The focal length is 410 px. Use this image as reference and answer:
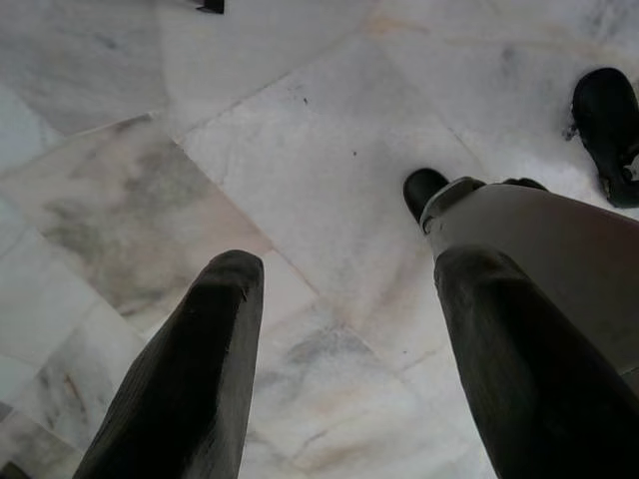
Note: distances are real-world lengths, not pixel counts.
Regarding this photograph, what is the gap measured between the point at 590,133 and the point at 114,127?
70.0 cm

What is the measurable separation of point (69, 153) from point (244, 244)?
0.32 m

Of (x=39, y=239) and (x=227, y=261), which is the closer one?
(x=227, y=261)

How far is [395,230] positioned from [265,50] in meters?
0.33

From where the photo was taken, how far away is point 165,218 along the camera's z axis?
65.4 centimetres

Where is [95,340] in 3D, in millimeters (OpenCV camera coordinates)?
(-425, 182, 726)

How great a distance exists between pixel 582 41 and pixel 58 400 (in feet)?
3.49

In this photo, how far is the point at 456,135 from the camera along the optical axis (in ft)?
1.91

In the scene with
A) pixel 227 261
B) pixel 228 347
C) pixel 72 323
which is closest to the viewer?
pixel 228 347

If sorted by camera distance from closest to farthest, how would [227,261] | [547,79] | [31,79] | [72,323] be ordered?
[227,261], [547,79], [31,79], [72,323]

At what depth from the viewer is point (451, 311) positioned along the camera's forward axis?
0.09 meters

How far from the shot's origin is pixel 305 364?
68.7 cm

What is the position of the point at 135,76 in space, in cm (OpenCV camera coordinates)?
(-29.4, -24.9, 60.6)

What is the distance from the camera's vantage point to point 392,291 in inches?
25.26

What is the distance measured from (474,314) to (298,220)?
0.56m

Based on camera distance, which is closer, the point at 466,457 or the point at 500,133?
the point at 500,133

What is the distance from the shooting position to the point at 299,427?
720 mm

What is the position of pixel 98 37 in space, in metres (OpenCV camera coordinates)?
(-0.348, -0.306, 0.599)

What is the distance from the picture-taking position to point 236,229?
645 mm

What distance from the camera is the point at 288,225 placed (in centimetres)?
63.5

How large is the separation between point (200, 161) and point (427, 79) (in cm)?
36.0

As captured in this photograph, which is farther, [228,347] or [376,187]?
[376,187]

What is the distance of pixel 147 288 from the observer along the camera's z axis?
27.07 inches
